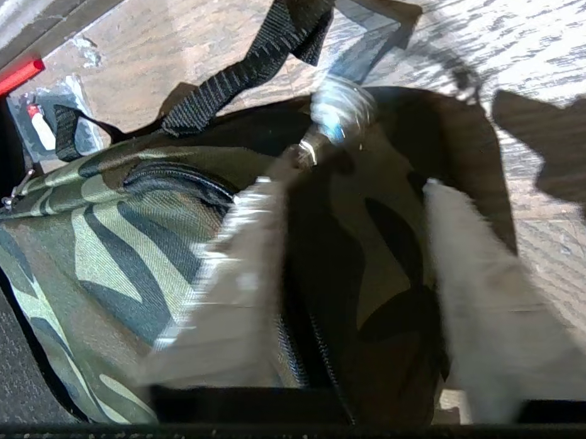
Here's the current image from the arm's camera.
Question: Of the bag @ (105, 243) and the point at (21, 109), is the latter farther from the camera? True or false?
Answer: true

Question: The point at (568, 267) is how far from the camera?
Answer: 231 millimetres

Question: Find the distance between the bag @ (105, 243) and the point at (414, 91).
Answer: 198 millimetres

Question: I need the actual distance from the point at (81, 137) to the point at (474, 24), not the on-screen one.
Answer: 490 millimetres

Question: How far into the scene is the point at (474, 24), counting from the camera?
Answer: 216 millimetres

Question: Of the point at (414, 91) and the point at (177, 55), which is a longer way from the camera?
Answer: the point at (177, 55)

